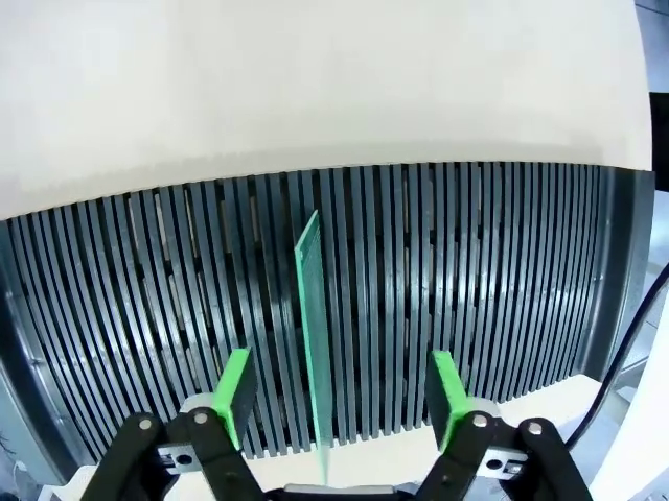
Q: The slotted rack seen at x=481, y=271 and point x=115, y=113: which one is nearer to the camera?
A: Point x=115, y=113.
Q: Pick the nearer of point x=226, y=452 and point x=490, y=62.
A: Point x=226, y=452.
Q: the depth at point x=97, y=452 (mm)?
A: ~197 millimetres.
